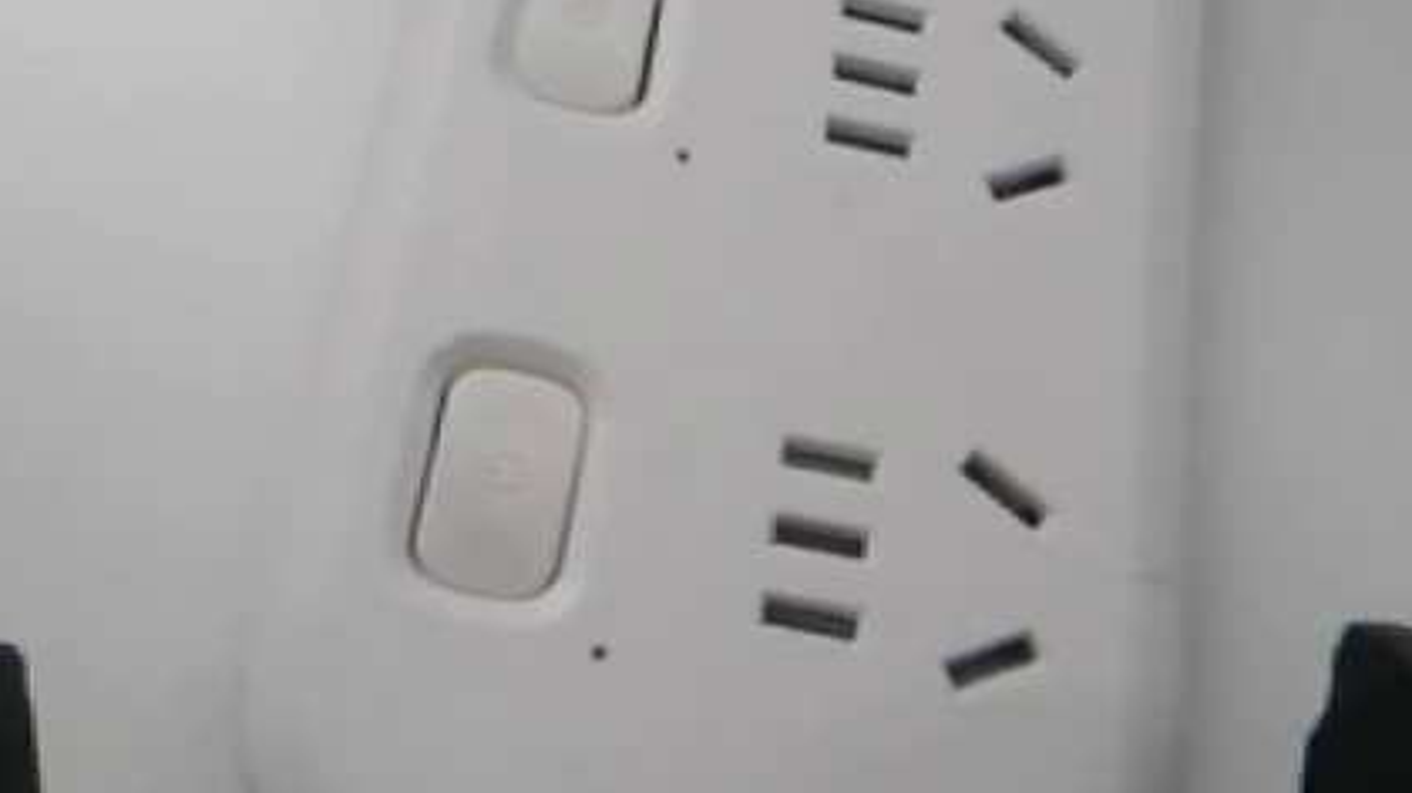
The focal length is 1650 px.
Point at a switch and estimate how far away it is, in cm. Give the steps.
Location: (499, 485)
Opposite edges: (475, 597), (524, 353)
Apparent span = √((524 − 475)² + (597 − 353)²) = 249 px
Real span ≈ 1.9 cm
Depth = focal length × real span ÷ apparent span = 1650 × 1.9 ÷ 249 = 12.6 cm
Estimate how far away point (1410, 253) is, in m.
0.182
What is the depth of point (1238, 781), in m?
0.158
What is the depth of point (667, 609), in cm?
12.3
